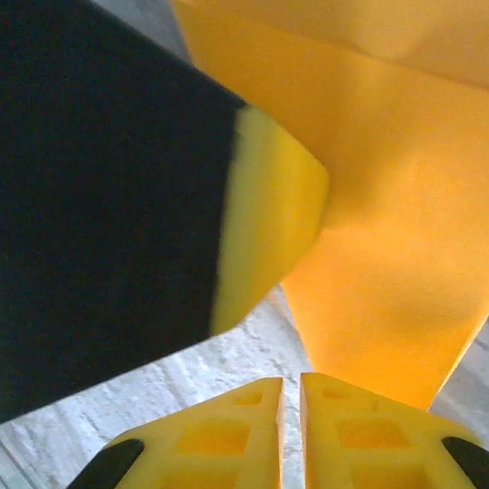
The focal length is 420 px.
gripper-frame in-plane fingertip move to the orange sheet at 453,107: Right: 0.029 metres and up: 0.061 metres.
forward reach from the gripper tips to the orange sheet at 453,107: 0.009 metres.
